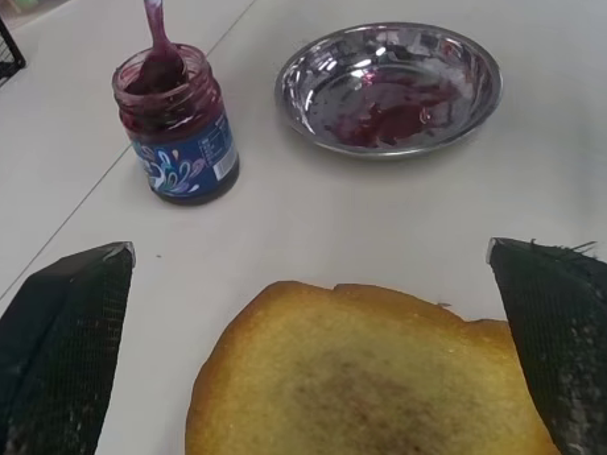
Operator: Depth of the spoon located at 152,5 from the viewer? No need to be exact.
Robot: roughly 26 centimeters
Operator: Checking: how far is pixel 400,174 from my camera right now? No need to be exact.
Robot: roughly 31 centimeters
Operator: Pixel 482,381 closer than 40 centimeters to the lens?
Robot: yes
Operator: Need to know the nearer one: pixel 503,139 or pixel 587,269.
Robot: pixel 587,269
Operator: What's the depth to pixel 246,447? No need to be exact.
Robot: roughly 20 centimeters
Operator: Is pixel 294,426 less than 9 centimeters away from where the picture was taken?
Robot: no
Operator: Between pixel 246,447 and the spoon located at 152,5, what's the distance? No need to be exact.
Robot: roughly 21 centimeters
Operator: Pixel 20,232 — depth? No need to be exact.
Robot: roughly 31 centimeters
